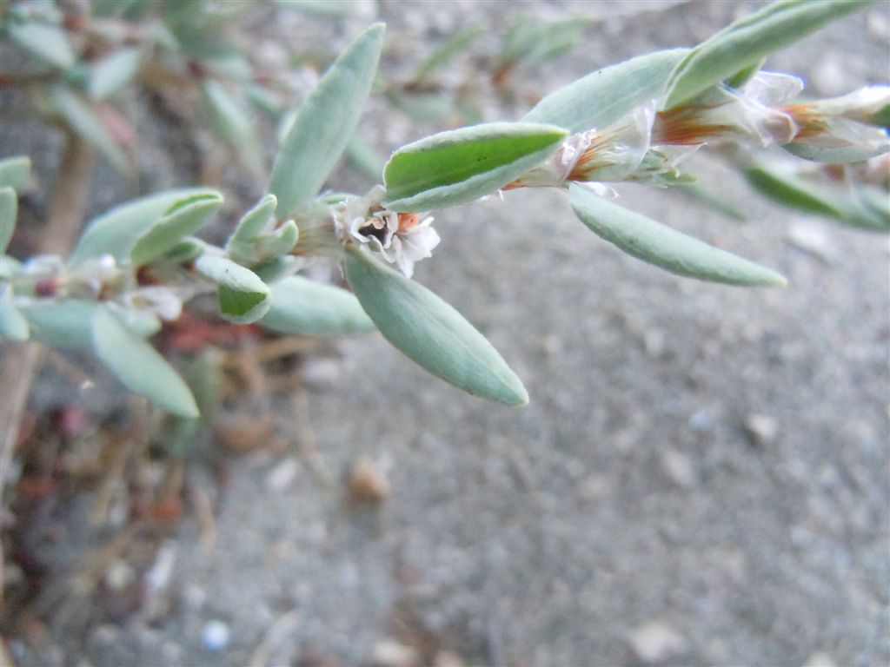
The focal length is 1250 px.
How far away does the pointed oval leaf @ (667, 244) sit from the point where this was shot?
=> 87 mm
